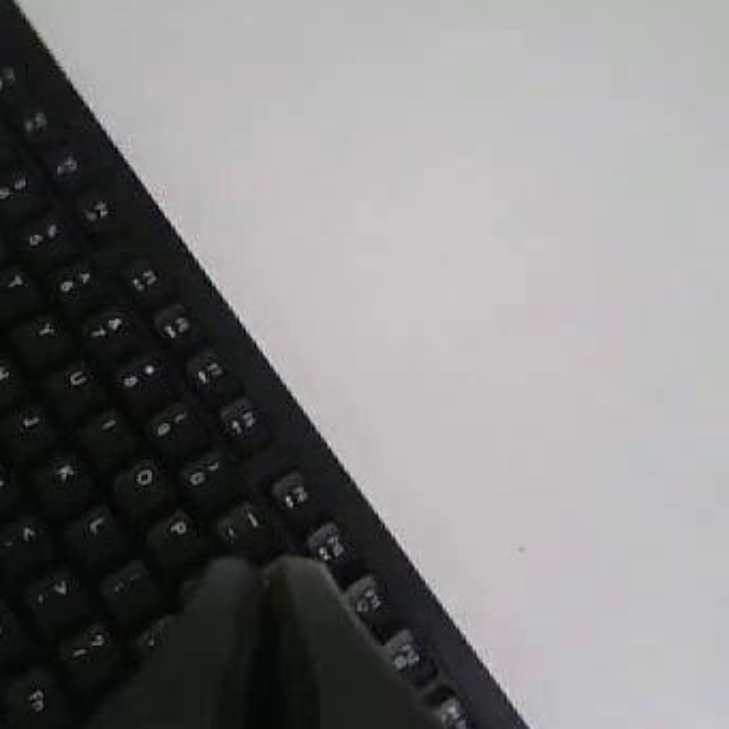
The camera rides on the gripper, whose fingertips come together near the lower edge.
Prompt: I need to center on the keyboard at (3, 407). Shift left or right?
Response: left

Prompt: Distance the end effector must still advance to draw even with the keyboard at (3, 407)? In millimeters, please.
Response: 200

